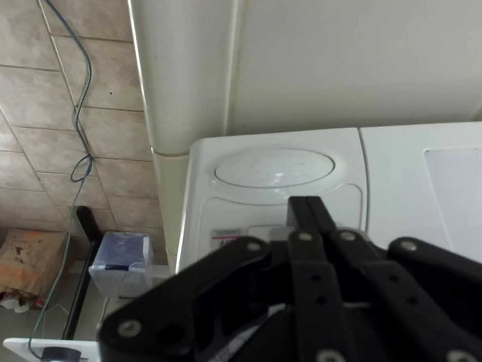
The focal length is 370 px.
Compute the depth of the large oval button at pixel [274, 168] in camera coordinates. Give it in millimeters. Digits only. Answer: 197
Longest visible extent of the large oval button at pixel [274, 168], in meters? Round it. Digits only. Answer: 0.06
